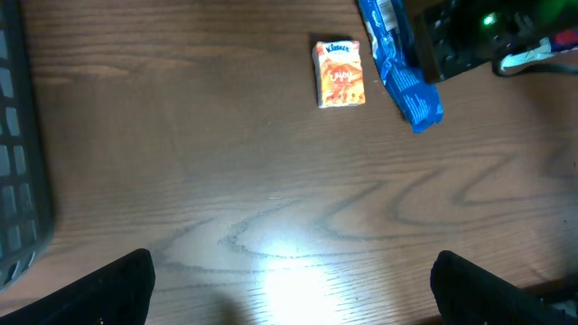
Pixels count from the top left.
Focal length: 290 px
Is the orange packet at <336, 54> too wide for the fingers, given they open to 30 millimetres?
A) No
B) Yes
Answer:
B)
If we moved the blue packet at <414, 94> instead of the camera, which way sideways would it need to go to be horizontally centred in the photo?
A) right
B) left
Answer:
B)
